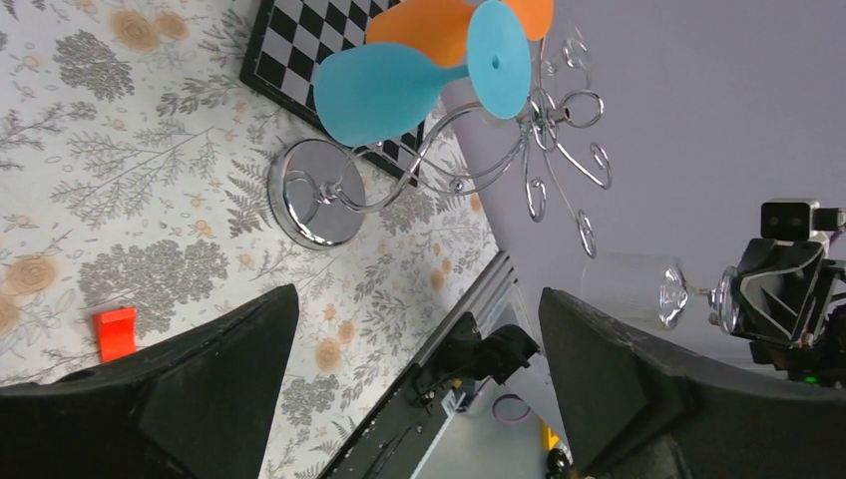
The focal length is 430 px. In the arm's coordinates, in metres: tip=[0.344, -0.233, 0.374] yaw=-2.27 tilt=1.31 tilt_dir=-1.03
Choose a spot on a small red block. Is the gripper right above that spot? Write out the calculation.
Small red block: pixel (113, 321)
Where the gripper would land: (104, 334)
Error right in the image ~ 0.002 m
Error up in the image ~ 0.011 m
Image right, in the arm's axes = (cos(yaw), sin(yaw)) = (cos(-2.27), sin(-2.27)) = (-0.644, -0.765)
Image up, in the arm's axes = (-sin(yaw), cos(yaw)) = (0.765, -0.644)
Move = error right * image right + error up * image up = 0.002 * (-0.644, -0.765) + 0.011 * (0.765, -0.644) = (0.007, -0.009) m
New position = tip + move = (0.344, -0.233) + (0.007, -0.009) = (0.351, -0.242) m
Length of the move = sqrt(0.007**2 + (-0.009)**2) = 0.011 m
Lined up (within 0.02 m)? 0.011 < 0.02, so yes
